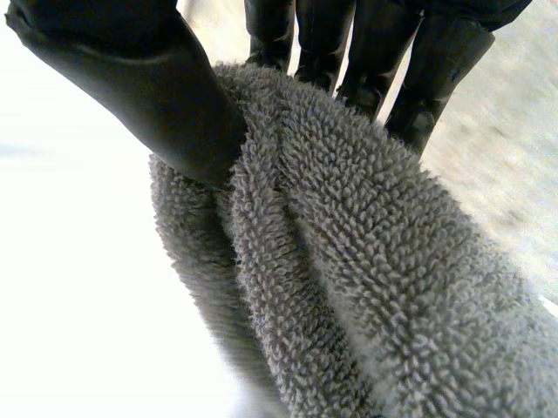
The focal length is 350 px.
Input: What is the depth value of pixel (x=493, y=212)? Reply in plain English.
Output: Looks like 480 mm.
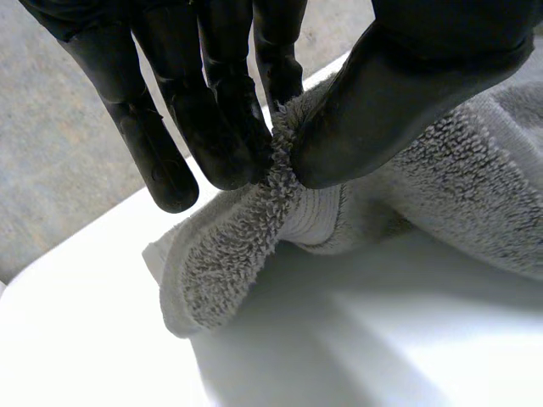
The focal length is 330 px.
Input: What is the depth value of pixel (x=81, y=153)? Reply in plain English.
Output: Looks like 603 mm.
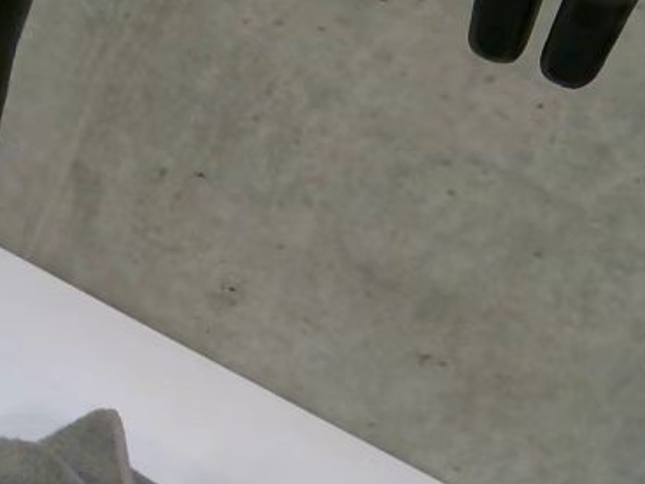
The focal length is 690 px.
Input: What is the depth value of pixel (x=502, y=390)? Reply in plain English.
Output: Looks like 678 mm.
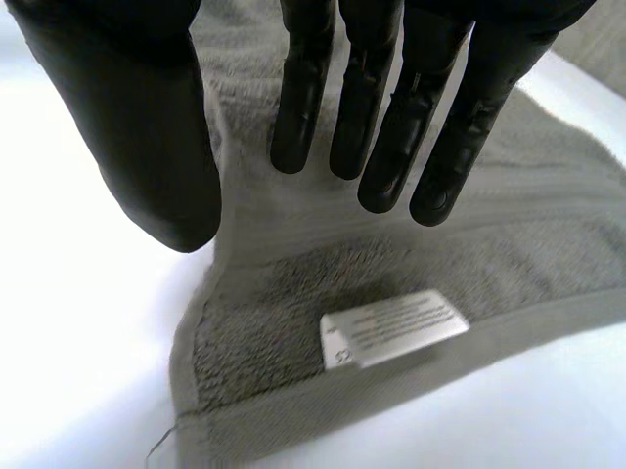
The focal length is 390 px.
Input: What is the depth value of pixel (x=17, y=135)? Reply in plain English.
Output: Looks like 183 mm.
